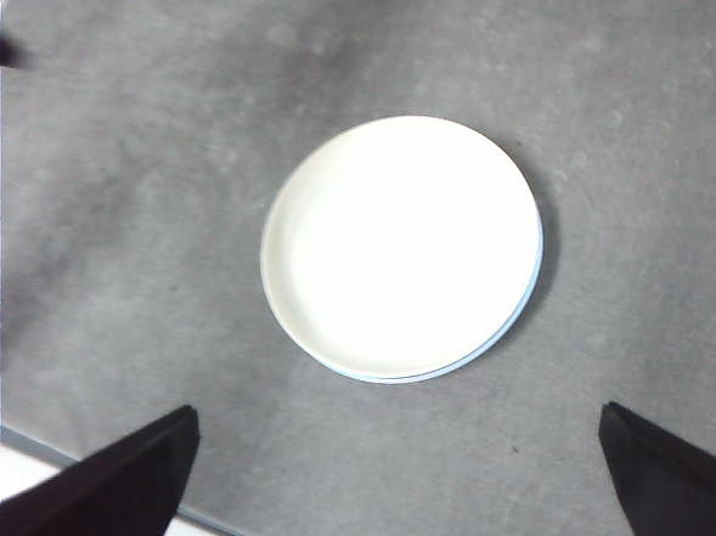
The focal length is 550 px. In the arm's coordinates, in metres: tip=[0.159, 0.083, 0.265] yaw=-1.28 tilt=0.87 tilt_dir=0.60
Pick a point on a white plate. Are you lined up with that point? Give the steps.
White plate: at (401, 252)
Spot straight below the gripper: (532, 507)
Gap right in the picture ≈ -0.080 m
Gap up in the picture ≈ 0.183 m
Picture right, in the arm's axes = (cos(yaw), sin(yaw)) = (cos(-1.28), sin(-1.28)) = (0.287, -0.958)
Picture up, in the arm's axes = (-sin(yaw), cos(yaw)) = (0.958, 0.287)
Move = gap right × picture right + gap up × picture up = -0.080 × (0.287, -0.958) + 0.183 × (0.958, 0.287) = (0.152, 0.129) m
New position = tip + move = (0.159, 0.083) + (0.152, 0.129) = (0.311, 0.212) m
Distance to move = √(0.152² + 0.129²) = 0.199 m
Lined up (within 0.02 m)? 0.199 ≥ 0.02, so no
